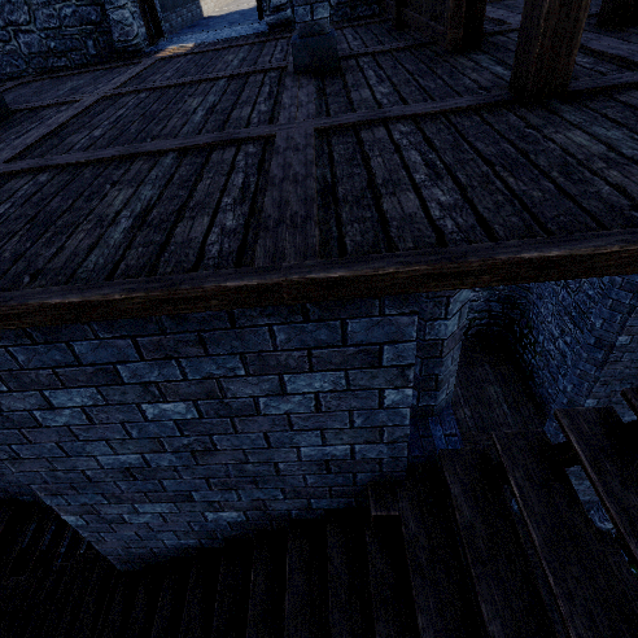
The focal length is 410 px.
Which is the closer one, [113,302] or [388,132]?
[113,302]

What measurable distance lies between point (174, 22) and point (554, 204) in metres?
14.2

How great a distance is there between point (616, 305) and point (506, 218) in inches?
214

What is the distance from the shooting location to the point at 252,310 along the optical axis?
80.4 inches

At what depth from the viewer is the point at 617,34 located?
15.3 feet

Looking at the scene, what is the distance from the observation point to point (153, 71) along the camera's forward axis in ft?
22.8

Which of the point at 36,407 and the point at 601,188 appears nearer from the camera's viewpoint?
the point at 601,188

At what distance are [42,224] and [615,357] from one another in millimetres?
7800

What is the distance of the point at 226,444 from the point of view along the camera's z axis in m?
2.82

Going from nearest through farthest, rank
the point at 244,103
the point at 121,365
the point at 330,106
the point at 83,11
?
the point at 121,365 → the point at 330,106 → the point at 244,103 → the point at 83,11

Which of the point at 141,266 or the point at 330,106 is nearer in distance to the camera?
the point at 141,266

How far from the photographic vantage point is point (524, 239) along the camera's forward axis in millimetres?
1868

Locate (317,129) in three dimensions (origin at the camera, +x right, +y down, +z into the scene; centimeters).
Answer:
(-3, -156, 340)

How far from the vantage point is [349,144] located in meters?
3.09

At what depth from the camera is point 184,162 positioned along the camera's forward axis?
3.21 meters

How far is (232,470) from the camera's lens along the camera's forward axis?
9.99 ft

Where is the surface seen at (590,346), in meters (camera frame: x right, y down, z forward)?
(4.25, 0.44, 6.97)

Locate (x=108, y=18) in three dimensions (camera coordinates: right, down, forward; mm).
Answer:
(-4599, -6527, 8570)

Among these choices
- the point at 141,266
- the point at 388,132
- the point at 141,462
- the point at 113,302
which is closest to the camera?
the point at 113,302

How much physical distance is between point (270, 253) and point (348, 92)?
3.08 m

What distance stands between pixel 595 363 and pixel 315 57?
6244mm

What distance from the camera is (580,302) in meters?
10.5

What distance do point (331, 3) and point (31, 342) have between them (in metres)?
9.55
